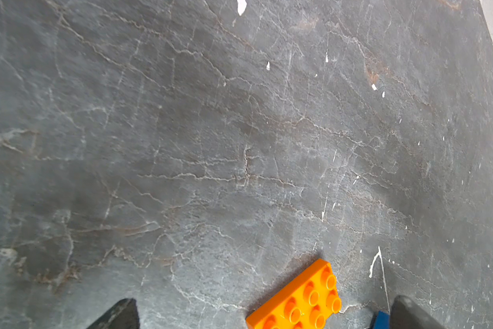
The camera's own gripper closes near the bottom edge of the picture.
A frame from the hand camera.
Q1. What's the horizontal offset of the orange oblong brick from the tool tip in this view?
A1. 14 mm right

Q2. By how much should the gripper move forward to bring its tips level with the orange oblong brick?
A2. 37 mm

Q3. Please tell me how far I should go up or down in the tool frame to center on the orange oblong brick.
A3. 57 mm down

